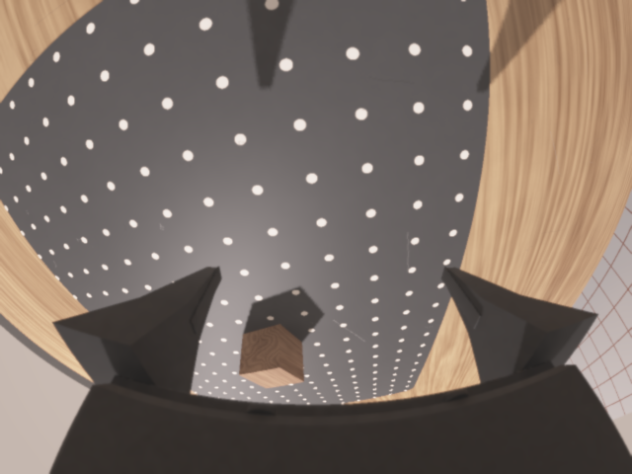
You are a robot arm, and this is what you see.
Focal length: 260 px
Which way to the block located at <272, 357> from the tool tip, left or right?

left

If we only count the gripper's forward direction, how far is pixel <595, 198> from the fingertips? Give it in cm. Number only.

5.4

Where's pixel <595, 198> relative to the claw, left or right?

right

Let me know if pixel <517, 171> or pixel <470, 198> is nearer to the fingertips.

pixel <470, 198>

